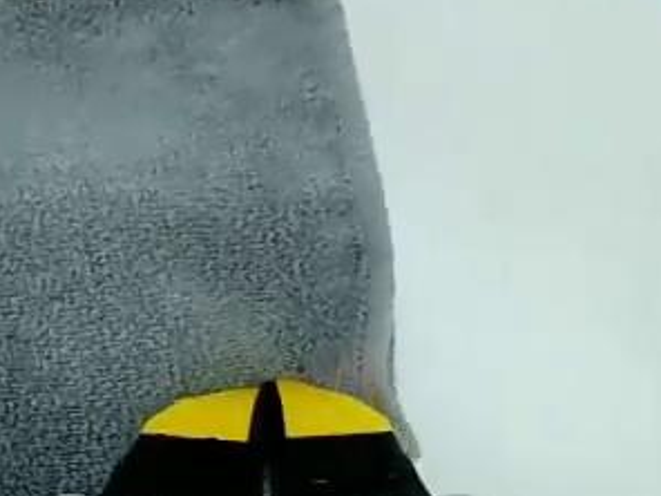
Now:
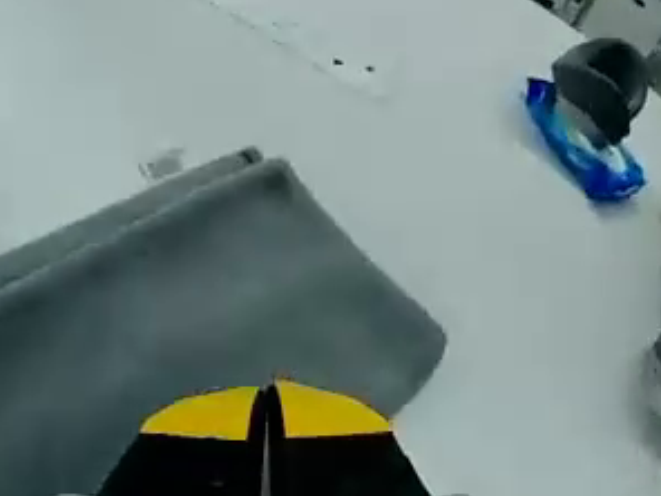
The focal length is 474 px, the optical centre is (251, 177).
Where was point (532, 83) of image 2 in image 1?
out of view
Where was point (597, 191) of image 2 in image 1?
out of view
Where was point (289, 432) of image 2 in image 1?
on the gripper
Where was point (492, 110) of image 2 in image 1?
out of view
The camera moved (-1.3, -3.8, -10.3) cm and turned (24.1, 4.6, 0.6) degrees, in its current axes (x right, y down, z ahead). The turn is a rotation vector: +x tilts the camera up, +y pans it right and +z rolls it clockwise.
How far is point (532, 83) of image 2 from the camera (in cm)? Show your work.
Same point in image 1: out of view, so can't triangulate
Depth ≈ 46.7 cm
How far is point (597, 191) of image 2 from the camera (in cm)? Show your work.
Same point in image 1: out of view, so can't triangulate
Depth ≈ 38.2 cm
